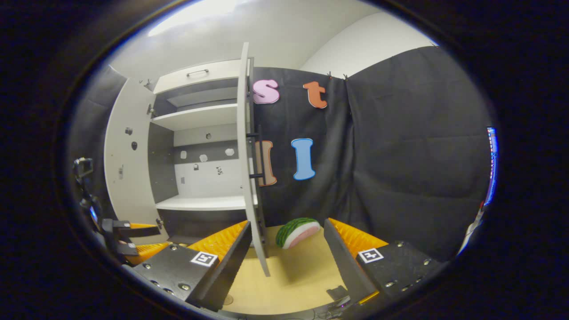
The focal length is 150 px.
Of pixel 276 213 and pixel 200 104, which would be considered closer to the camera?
pixel 200 104

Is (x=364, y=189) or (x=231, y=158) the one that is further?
(x=364, y=189)

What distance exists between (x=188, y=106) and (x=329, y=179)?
3.751 feet

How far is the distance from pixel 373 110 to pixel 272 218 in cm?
119.6

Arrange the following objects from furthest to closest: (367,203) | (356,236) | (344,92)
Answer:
(344,92)
(367,203)
(356,236)

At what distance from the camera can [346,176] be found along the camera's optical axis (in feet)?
3.466

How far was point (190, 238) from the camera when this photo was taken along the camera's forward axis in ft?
1.888

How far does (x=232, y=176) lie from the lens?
778 millimetres

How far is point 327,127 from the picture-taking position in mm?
1034

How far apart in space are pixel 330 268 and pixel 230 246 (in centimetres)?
67.5

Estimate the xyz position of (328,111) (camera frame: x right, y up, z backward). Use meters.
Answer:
(0.349, 0.474, -1.031)

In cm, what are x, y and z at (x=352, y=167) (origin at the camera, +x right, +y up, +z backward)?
(54.9, -3.5, -107.1)

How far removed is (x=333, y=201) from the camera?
104.5cm

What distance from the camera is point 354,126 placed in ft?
3.460

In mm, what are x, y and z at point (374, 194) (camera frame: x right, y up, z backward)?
(658, -255, -884)

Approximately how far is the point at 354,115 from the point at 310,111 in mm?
409

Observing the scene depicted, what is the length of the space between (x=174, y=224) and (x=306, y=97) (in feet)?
4.337

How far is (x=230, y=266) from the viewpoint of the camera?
7.1 centimetres

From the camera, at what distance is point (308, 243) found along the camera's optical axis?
716 mm

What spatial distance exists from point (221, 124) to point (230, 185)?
40.8 centimetres

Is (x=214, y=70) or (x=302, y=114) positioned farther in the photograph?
(x=302, y=114)

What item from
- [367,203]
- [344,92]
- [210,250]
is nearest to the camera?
[210,250]

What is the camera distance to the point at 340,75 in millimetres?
1239
